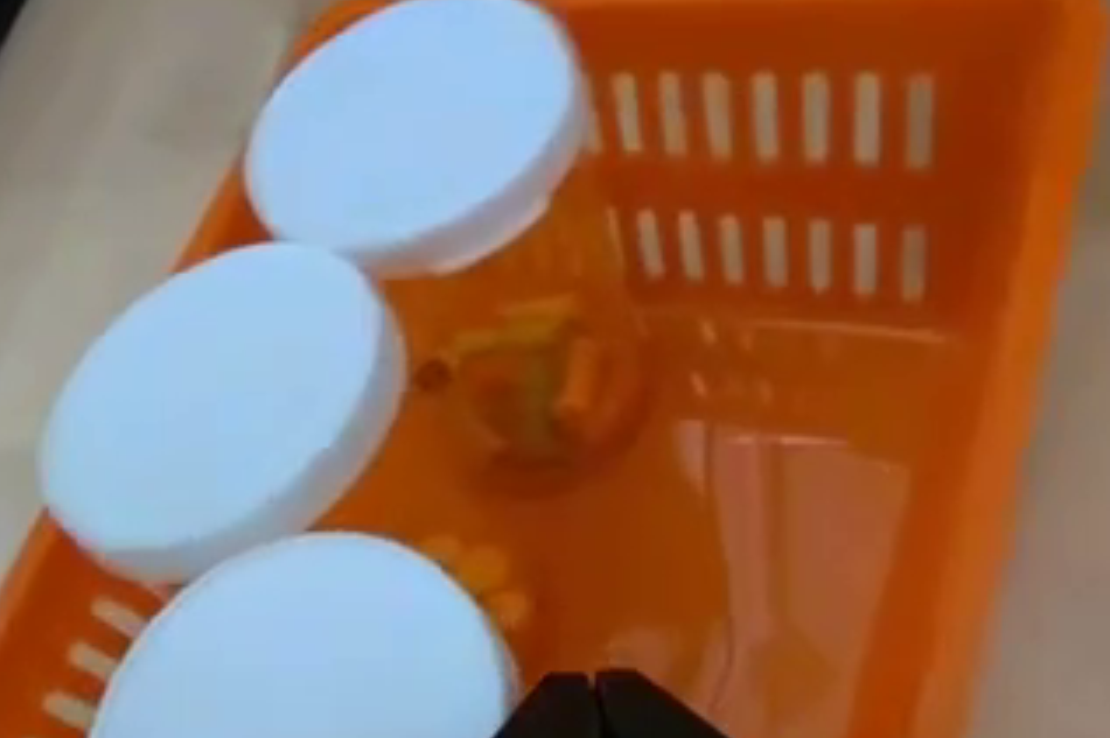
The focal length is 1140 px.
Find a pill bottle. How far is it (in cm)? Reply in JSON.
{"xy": [421, 169], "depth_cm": 14.5}
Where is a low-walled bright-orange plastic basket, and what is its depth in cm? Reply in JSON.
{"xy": [842, 113], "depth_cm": 16.3}
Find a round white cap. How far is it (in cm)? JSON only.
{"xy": [306, 704], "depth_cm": 11.8}
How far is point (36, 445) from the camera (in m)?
0.237
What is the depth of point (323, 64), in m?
0.160
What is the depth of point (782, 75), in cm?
16.2
